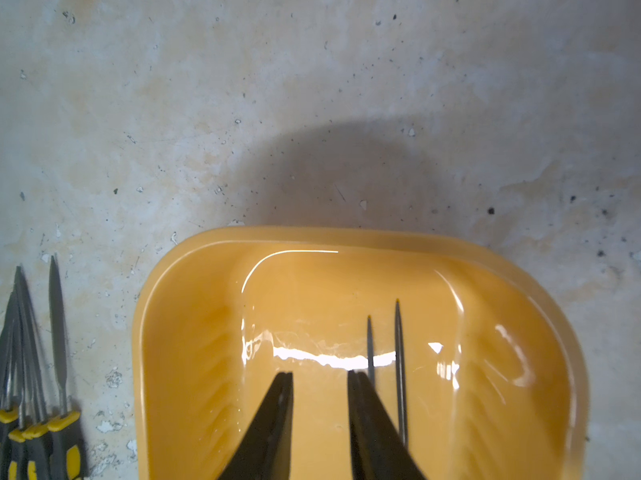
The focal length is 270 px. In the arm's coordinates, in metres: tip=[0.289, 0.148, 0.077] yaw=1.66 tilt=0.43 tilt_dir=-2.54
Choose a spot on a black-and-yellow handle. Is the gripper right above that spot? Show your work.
Black-and-yellow handle: pixel (64, 427)
Going straight down, the gripper lands at: (338, 315)
Error right in the image ~ -0.206 m
Error up in the image ~ -0.097 m
Image right, in the arm's axes = (cos(yaw), sin(yaw)) = (cos(1.66), sin(1.66)) = (-0.089, 0.996)
Image up, in the arm's axes = (-sin(yaw), cos(yaw)) = (-0.996, -0.089)
Move = error right * image right + error up * image up = -0.206 * (-0.089, 0.996) + (-0.097) * (-0.996, -0.089) = (0.115, -0.197) m
New position = tip + move = (0.289, 0.148) + (0.115, -0.197) = (0.404, -0.049) m
Length of the move = sqrt(0.115**2 + (-0.197)**2) = 0.228 m
Lined up (within 0.02 m)? 0.228 >= 0.02, so no
